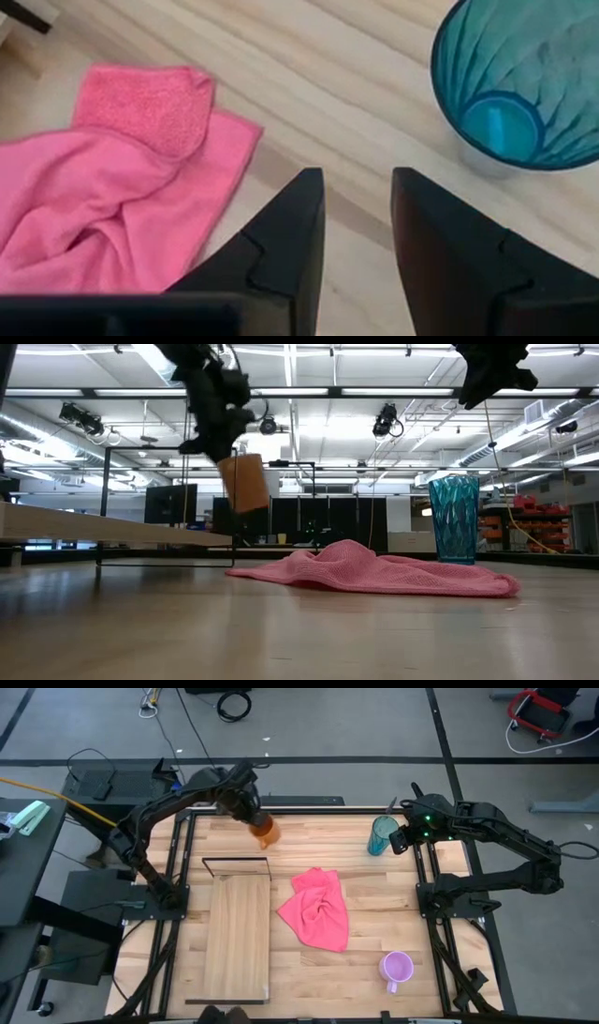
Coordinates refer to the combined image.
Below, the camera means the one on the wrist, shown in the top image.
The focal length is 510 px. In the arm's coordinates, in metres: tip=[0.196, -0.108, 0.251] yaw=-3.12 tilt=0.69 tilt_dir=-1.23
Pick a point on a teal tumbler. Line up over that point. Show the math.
Teal tumbler: pixel (544, 66)
Going straight down, the gripper lands at: (423, 231)
Gap right in the image ≈ 0.081 m
Gap up in the image ≈ 0.095 m
Image right, in the arm's axes = (cos(yaw), sin(yaw)) = (cos(-3.12), sin(-3.12)) = (-1.000, -0.022)
Image up, in the arm's axes = (-sin(yaw), cos(yaw)) = (0.022, -1.000)
Move = gap right * image right + gap up * image up = 0.081 * (-1.000, -0.022) + 0.095 * (0.022, -1.000) = (-0.079, -0.097) m
New position = tip + move = (0.196, -0.108) + (-0.079, -0.097) = (0.117, -0.205) m
Length of the move = sqrt((-0.079)^2 + (-0.097)^2) = 0.125 m
Lined up before the move (within 0.02 m)? 0.125 >= 0.02, so no
